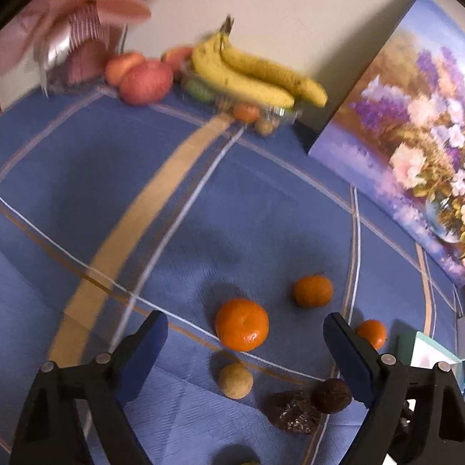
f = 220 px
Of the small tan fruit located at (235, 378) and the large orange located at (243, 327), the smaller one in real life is the small tan fruit.
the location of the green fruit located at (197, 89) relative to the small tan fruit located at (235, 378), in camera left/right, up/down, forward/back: 5.9 centimeters left, 31.5 centimeters up and 11.2 centimeters forward
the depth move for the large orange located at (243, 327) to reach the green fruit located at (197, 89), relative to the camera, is farther
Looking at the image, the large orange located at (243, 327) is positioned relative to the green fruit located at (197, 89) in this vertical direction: down.
